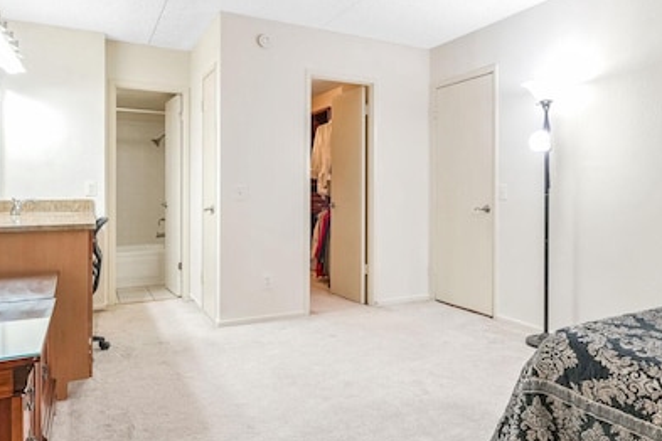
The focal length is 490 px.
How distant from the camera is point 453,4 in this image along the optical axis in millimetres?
3513

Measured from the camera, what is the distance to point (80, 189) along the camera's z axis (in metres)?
4.39

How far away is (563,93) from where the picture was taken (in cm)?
332

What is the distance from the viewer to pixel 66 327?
2.72 metres

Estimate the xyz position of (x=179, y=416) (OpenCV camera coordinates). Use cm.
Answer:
(-71, 93, 246)

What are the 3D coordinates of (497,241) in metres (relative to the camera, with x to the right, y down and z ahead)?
(1.38, 0.17, 3.93)

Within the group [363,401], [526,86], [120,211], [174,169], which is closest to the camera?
[363,401]

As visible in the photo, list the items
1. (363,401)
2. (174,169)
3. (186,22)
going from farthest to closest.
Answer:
(174,169)
(186,22)
(363,401)

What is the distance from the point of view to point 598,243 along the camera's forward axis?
10.2 ft

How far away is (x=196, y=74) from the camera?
187 inches

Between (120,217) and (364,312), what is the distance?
369 cm

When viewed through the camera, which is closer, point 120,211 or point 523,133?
point 523,133

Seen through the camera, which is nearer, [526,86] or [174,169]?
[526,86]

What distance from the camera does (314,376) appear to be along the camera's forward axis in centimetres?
292

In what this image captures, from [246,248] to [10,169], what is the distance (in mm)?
2006

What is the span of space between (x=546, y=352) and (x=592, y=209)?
202cm

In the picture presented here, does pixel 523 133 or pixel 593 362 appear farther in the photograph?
pixel 523 133

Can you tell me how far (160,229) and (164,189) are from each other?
0.52m

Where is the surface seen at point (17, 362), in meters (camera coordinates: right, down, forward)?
(-0.76, 0.34, 1.29)

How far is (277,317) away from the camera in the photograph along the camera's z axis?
4169 mm

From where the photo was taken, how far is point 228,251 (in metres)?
3.98

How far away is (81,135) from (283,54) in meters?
1.88

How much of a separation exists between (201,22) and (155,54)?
987 millimetres
